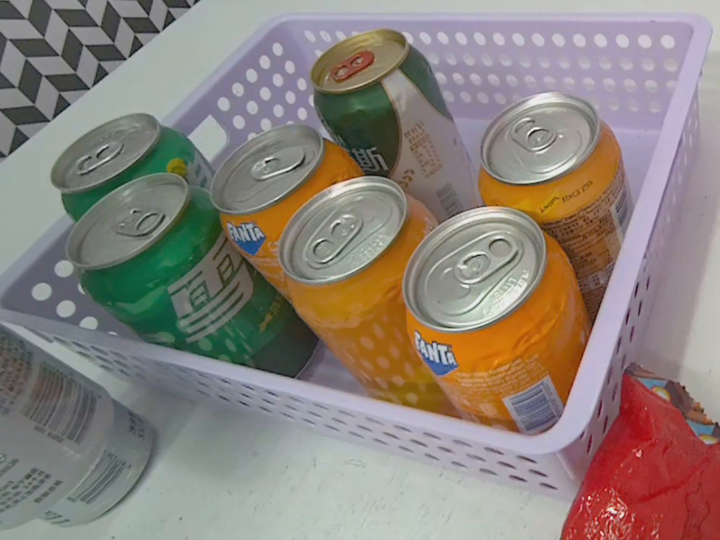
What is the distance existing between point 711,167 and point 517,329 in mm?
211

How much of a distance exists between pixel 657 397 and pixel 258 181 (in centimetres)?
20.1

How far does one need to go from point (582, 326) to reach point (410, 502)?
124 mm

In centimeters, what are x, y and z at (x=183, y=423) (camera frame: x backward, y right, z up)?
(-40.2, -8.5, -7.5)

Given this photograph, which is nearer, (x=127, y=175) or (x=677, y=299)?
(x=677, y=299)

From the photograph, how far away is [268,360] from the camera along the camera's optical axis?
1.237 ft

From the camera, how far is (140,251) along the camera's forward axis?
1.063 feet

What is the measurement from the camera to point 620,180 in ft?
0.848

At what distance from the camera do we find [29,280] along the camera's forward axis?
431mm

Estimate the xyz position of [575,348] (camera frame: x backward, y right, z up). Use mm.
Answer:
(-236, 83, -30)

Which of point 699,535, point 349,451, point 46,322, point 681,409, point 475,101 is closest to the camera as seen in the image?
point 699,535

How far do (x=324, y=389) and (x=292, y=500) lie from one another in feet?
0.295

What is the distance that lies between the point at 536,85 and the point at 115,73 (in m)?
0.514

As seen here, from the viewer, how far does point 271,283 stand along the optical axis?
1.109 ft

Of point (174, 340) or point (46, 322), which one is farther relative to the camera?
point (46, 322)

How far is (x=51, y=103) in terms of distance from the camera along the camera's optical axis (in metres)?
0.804

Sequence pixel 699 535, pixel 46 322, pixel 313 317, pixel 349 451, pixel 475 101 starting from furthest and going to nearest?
1. pixel 475 101
2. pixel 46 322
3. pixel 349 451
4. pixel 313 317
5. pixel 699 535

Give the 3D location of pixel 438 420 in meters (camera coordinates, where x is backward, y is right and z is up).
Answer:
(-0.244, 0.031, -0.052)

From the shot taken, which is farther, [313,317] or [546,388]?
[313,317]

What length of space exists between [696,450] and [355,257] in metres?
0.151

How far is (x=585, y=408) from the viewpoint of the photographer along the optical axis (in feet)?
0.715

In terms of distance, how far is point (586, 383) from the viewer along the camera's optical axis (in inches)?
8.77

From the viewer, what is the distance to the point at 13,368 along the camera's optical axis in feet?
1.109
